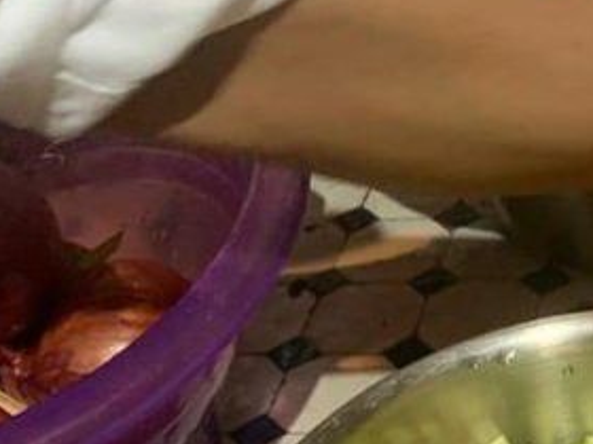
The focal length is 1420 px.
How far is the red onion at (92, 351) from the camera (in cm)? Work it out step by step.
Edge pixels: (19, 394), (153, 305)
True size ≈ 7.3 cm
Size in the image = √((153 − 19)² + (394 − 305)²) = 161 px
Depth = focal length × true size / size in the image = 1420 × 7.3 / 161 = 64.4 cm
